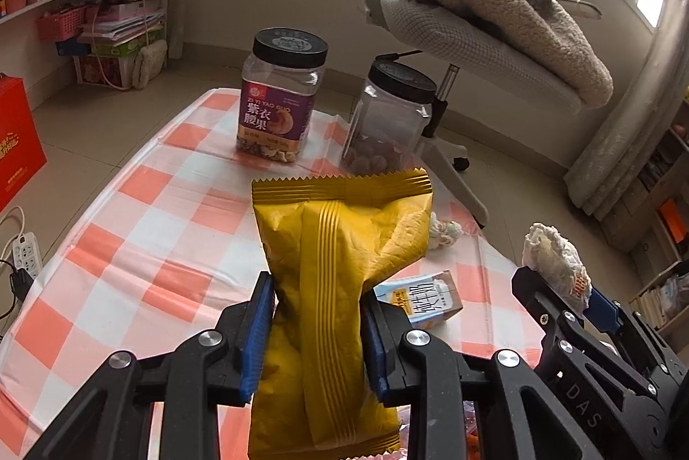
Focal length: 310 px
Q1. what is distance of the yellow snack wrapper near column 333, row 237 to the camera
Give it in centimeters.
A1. About 9.9 cm.

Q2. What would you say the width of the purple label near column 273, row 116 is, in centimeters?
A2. 9.1 cm wide.

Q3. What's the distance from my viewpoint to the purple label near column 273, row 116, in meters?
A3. Estimated at 0.373 m.

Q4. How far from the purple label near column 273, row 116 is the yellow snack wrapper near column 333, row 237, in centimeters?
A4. approx 30.6 cm

